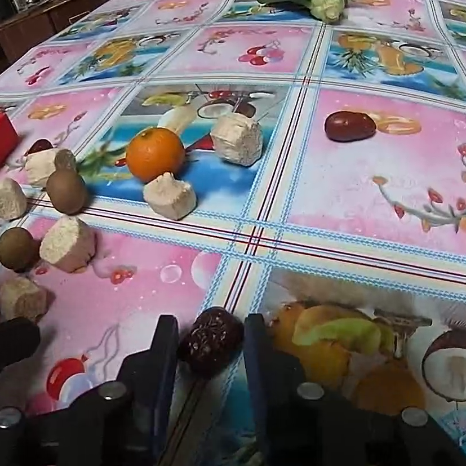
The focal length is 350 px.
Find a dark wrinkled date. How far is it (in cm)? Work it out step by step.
Location: (213, 341)
Endpoints: (191, 370), (231, 314)
Size in the image = sqrt((231 - 191)**2 + (370 - 314)**2) = 69 px
True size ~ 2.5 cm
Depth = focal length * true size / size in the image = 350 * 2.5 / 69 = 12.7 cm
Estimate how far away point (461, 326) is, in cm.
10.9
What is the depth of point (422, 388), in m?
0.100
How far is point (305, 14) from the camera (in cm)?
34.3
